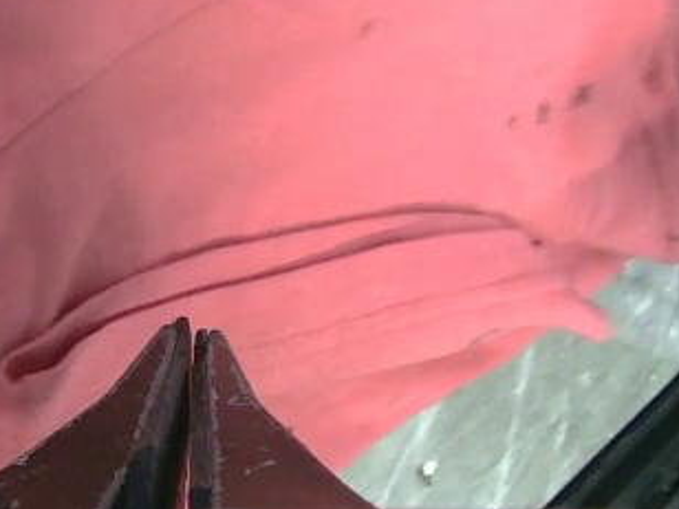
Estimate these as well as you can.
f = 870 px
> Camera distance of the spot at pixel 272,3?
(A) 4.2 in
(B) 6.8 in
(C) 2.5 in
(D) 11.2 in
B
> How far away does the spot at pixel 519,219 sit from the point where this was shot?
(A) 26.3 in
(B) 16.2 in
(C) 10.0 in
C
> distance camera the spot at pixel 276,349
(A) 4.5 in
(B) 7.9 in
B
